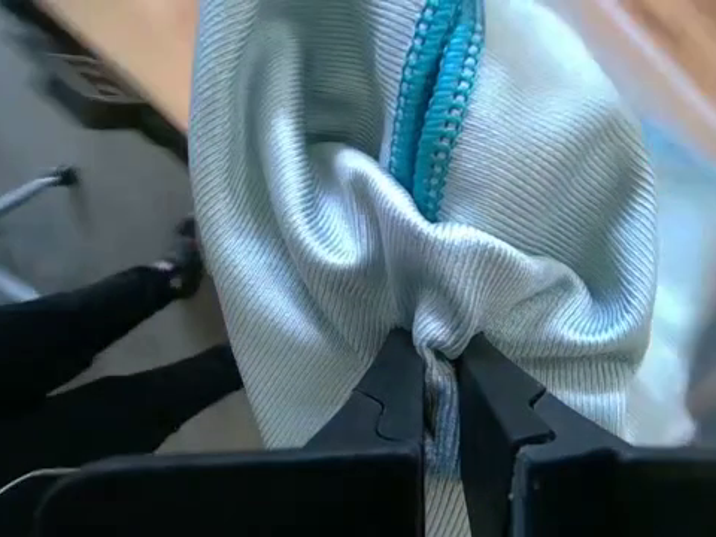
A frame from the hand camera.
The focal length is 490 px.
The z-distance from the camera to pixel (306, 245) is 10.0 cm.
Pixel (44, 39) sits 36.5 cm from the camera.
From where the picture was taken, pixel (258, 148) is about 10.7 cm away.
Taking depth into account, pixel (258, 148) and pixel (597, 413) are 9.2 cm apart.
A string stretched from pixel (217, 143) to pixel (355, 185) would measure 3.1 cm.
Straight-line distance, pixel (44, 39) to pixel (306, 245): 37.7 cm.
